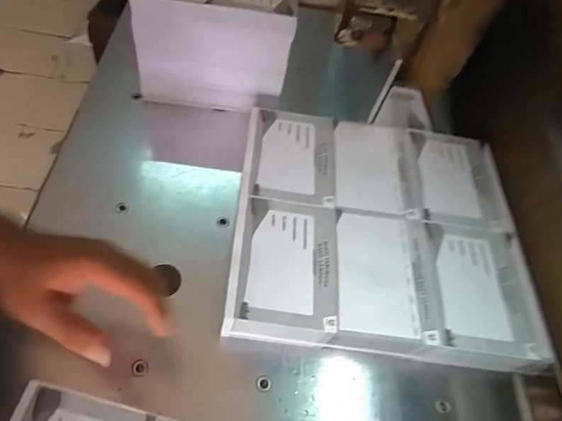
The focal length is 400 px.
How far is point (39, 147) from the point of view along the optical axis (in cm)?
157.0

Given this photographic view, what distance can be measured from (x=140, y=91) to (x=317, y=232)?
0.361 meters

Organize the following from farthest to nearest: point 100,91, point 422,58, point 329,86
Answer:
1. point 329,86
2. point 100,91
3. point 422,58

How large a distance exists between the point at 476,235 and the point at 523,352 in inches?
5.47

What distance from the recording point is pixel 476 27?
522mm

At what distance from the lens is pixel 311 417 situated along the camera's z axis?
1.395ft

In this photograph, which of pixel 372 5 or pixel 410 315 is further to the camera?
pixel 372 5

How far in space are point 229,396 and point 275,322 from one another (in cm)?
10.3

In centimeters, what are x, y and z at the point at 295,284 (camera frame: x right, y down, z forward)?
(1.5, 8.0, 43.7)

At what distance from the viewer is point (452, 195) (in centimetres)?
54.6

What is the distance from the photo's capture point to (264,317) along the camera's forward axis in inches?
16.14

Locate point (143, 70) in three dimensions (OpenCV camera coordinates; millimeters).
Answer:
(-203, -206, 570)

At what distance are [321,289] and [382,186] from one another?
6.79 inches

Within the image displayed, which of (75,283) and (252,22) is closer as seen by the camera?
(75,283)

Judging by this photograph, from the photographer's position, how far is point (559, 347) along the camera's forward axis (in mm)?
515

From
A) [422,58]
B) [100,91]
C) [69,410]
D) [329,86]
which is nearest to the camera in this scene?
[69,410]

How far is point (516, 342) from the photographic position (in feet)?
1.477

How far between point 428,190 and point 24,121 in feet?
5.516

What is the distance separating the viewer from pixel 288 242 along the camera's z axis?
46.6 centimetres

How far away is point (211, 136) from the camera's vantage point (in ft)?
2.230

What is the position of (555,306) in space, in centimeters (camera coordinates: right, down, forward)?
(33.2, 11.7, 52.0)

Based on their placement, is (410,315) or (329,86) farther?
(329,86)

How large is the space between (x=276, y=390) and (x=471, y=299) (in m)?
0.239
